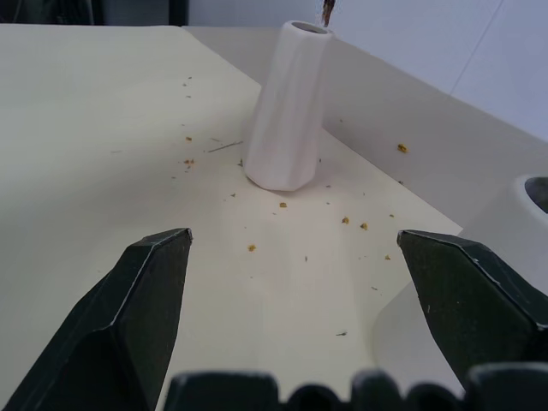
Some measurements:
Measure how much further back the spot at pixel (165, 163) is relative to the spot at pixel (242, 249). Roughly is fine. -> 6 centimeters.
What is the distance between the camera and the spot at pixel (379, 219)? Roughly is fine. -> 35 centimeters.
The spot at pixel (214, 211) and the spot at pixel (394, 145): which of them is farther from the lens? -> The spot at pixel (394, 145).
